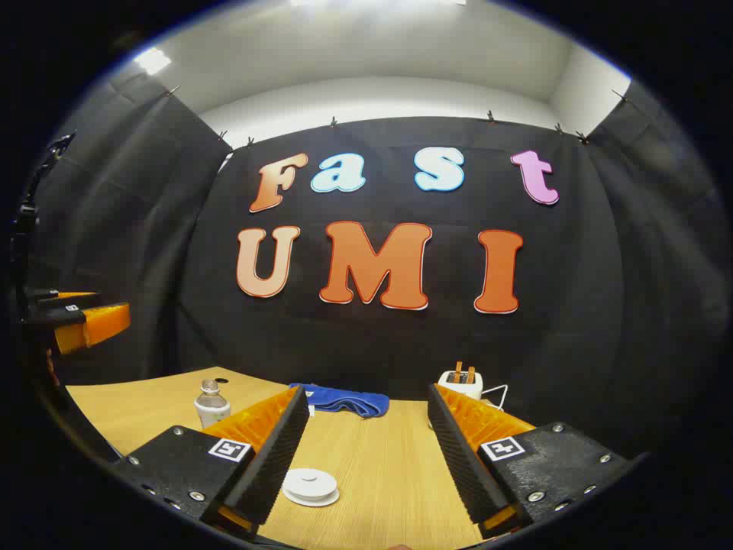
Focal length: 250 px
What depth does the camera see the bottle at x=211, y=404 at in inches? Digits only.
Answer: 9.9
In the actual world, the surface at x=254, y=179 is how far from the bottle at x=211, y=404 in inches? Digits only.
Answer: 45.9
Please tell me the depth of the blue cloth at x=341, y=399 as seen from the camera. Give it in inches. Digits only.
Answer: 23.8
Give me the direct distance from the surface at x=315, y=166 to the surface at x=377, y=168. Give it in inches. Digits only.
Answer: 11.7
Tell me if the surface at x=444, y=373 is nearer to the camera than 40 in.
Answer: yes
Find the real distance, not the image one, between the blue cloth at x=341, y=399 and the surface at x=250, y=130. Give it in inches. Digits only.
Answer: 80.1
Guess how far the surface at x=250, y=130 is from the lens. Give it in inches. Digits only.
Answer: 55.2
